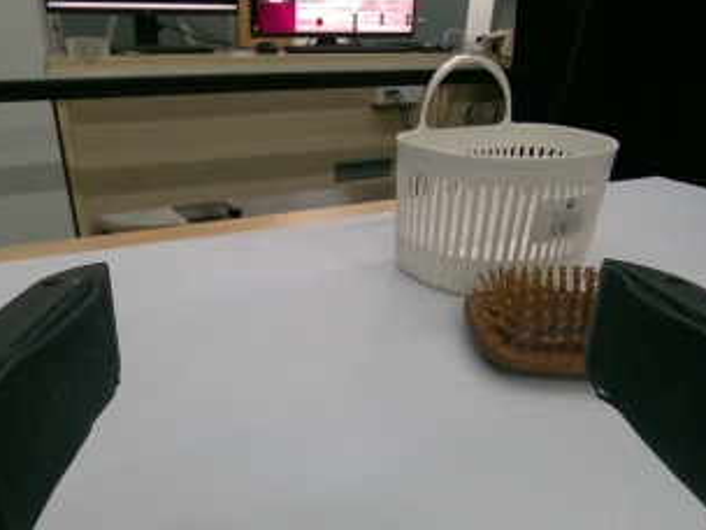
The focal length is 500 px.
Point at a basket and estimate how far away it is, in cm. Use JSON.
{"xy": [500, 184], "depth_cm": 30.9}
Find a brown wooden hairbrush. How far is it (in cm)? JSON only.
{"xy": [528, 310], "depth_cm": 28.2}
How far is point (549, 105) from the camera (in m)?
1.440
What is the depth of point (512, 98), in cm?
149.7
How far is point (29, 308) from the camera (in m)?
0.073
